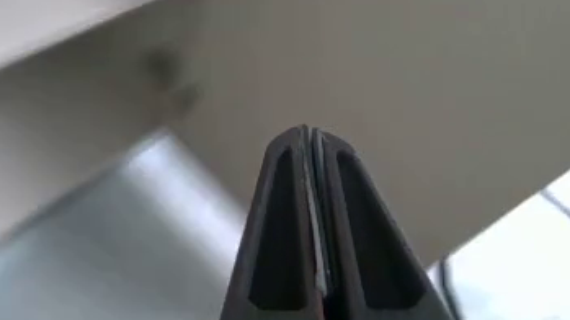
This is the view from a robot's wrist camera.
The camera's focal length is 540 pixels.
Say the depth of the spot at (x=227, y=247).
84.5 cm
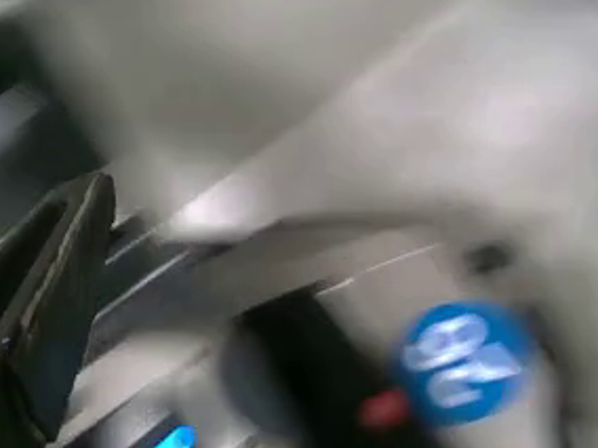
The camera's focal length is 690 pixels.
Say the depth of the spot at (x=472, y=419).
55.9 cm
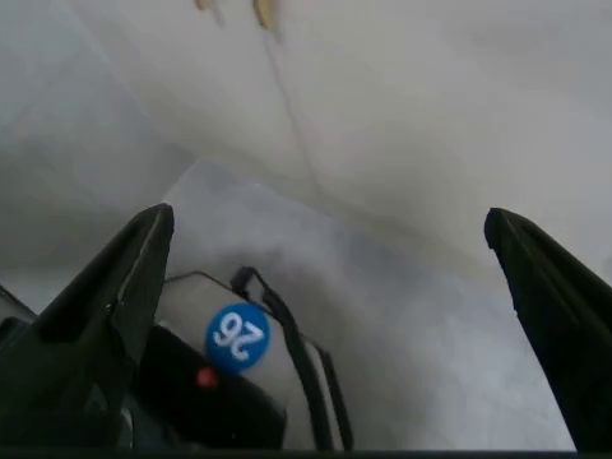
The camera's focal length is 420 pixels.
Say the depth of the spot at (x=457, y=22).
26.8 cm
